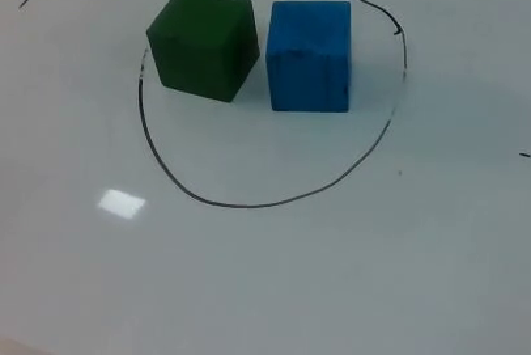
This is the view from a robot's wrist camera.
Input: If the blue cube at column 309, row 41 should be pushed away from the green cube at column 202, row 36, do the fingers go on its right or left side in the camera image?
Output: left
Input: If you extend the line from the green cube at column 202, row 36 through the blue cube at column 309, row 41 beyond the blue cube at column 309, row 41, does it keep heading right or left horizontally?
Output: right
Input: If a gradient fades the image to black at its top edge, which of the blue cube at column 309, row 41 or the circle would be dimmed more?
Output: the blue cube
